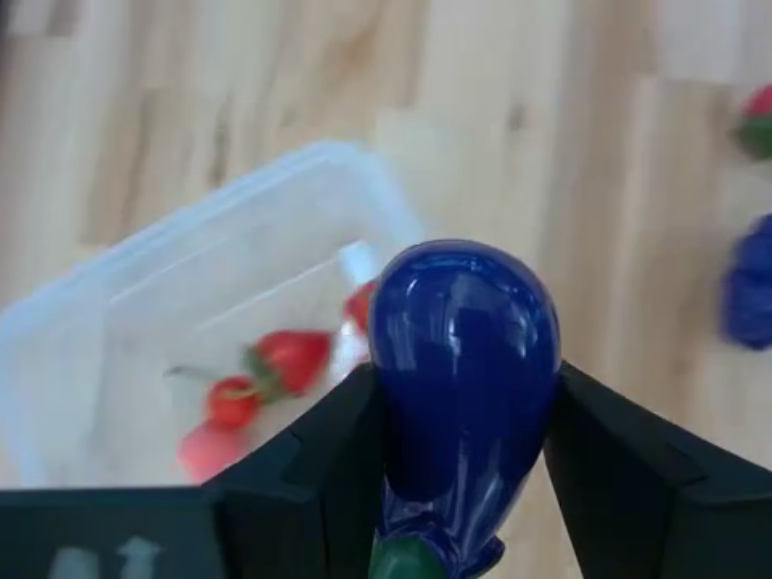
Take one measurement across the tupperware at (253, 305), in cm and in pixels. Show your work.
Real size ≈ 26.2 cm
Edge pixels: (4, 447), (414, 215)
Apparent size = √((414 - 4)² + (447 - 215)²) = 471 px
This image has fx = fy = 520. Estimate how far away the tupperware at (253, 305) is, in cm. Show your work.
Depth = focal length · real size / apparent size = 520 · 26.2 / 471 = 28.9 cm
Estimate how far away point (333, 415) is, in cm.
7.9
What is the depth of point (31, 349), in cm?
28.9
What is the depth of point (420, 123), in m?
0.274
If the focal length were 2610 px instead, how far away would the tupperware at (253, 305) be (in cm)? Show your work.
Depth = focal length · real size / apparent size = 2610 · 26.2 / 471 = 145.2 cm
